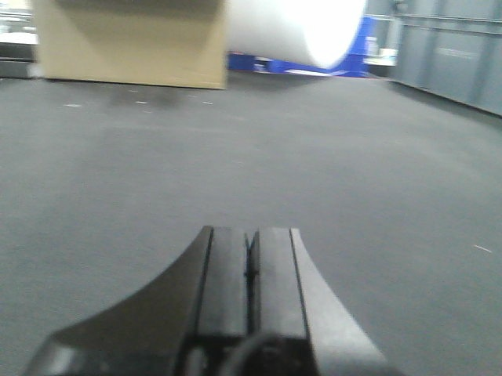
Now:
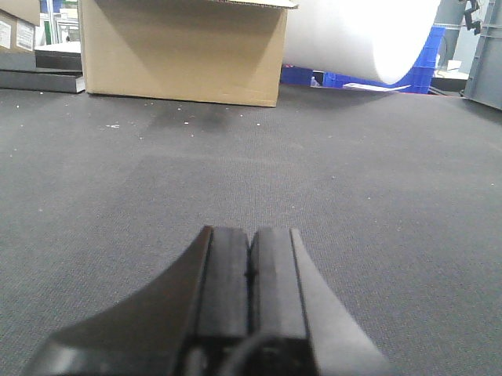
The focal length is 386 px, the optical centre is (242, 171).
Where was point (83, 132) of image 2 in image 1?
[45, 113]
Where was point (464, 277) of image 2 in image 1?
[365, 204]
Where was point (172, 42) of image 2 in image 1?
[124, 30]
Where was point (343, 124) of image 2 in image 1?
[283, 103]
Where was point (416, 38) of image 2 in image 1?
[348, 27]
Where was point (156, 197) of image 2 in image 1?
[120, 161]
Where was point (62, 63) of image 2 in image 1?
[10, 52]
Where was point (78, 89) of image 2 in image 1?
[32, 76]
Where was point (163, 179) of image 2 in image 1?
[125, 148]
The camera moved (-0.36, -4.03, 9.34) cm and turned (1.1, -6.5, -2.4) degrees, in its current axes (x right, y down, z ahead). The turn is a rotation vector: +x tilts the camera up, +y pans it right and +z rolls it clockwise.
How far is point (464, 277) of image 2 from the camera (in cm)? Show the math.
Match in image 1: (365, 204)
Lens distortion: small
Without the rotation = (365, 204) rotated by (-1.1, 6.5, 2.4) degrees = (414, 219)
Shift in y = 219 - 277 = -58 px
Pixels from centre = 219 - 171 = 48 px
Depth = (focal length * move down - pixels from centre * move ahead) / shift = (386 * (-4.03) - 48 * 9.34) / (-58) = (-1555.58 - 448.32) / (-58) = -2003.9 / (-58) = 34.6 cm
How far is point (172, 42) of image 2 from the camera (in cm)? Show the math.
Match in image 1: (124, 30)
Lens distortion: small
Without the rotation = (124, 30) rotated by (-1.1, 6.5, 2.4) degrees = (177, 38)
Shift in x = 177 - 172 = 5 px, too small to triangulate
Depth ≈ 87.0 cm
